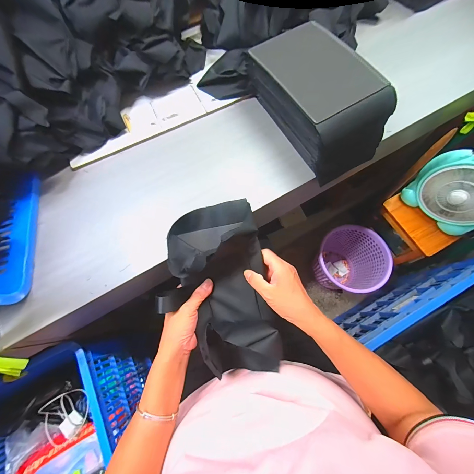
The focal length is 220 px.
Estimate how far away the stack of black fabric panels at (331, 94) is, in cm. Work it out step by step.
Endpoints: (280, 33), (371, 158)
True size ≈ 31.7 cm
Size in the image = √((371 - 280)² + (158 - 33)²) = 155 px
Distance from the camera = focal length × true size / size in the image = 220 × 31.7 / 155 = 45.0 cm
